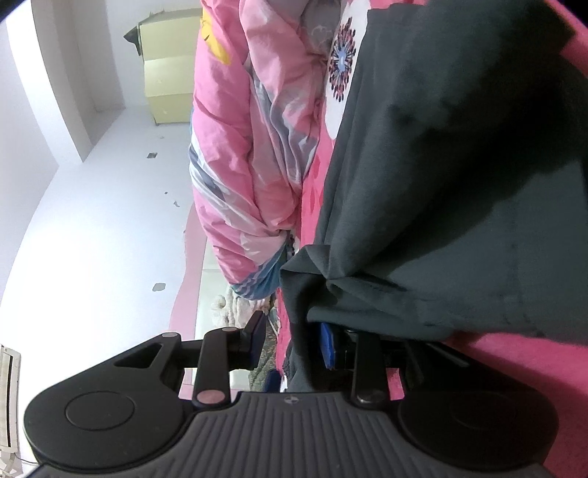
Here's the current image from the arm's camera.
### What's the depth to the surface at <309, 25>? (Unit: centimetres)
33.2cm

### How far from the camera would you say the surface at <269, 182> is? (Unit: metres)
0.610m

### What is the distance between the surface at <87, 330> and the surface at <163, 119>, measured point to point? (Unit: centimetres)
194.0cm

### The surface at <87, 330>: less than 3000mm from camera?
Yes

